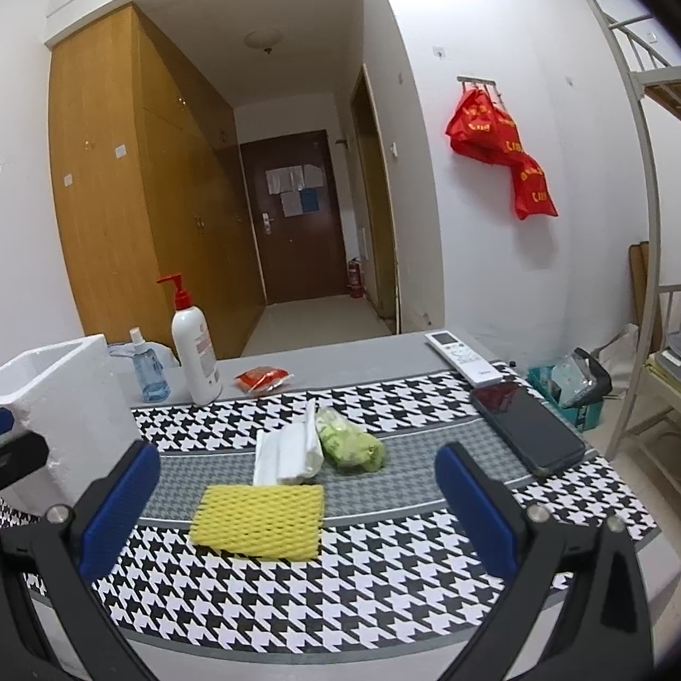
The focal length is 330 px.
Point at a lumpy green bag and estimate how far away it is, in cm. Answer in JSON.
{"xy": [348, 447], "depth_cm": 30.6}
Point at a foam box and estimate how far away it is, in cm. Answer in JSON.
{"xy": [62, 391], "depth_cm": 27.0}
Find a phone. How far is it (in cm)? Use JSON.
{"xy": [533, 432], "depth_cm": 27.9}
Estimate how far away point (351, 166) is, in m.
3.09
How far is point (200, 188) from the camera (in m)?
2.06
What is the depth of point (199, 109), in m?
2.04
